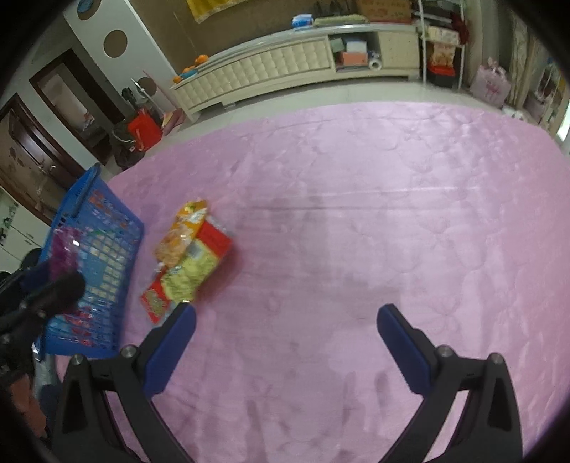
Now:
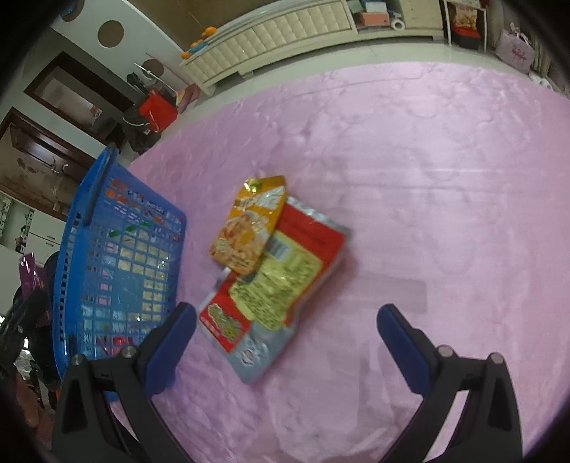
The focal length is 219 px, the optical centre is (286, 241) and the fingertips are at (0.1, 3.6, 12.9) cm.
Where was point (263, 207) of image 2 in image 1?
[191, 222]
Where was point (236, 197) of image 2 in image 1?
[178, 214]
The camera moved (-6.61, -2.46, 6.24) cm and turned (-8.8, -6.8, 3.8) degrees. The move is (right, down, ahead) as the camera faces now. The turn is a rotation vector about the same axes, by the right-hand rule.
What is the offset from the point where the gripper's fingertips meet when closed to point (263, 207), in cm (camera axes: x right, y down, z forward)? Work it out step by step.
Match in image 1: (191, 222)
Lens distortion: too large to triangulate
Estimated depth ~ 18.4 cm
Right of the camera = (x - centre x) * depth / focal length = (263 - 286) * 18.4 / 219 = -1.9 cm
Down from the camera = (y - centre y) * depth / focal length = (207 - 241) * 18.4 / 219 = -2.9 cm
From the fingertips = (right, down, depth) - fingertips = (-1.9, -2.9, 18.4) - (0.1, 3.6, 12.9) = (-2.0, -6.5, 5.5) cm
Is that point where the fingertips would close? no
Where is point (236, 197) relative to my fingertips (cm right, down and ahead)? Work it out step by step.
Match in image 1: (178, 214)
Lens distortion: too large to triangulate
Estimated depth ~ 20.6 cm
Right of the camera ~ -4.8 cm
Down from the camera ~ -4.3 cm
From the fingertips = (right, down, depth) - fingertips = (-4.8, -4.3, 20.6) - (0.1, 3.6, 12.9) = (-4.9, -7.9, 7.7) cm
Is that point where the fingertips would close? no
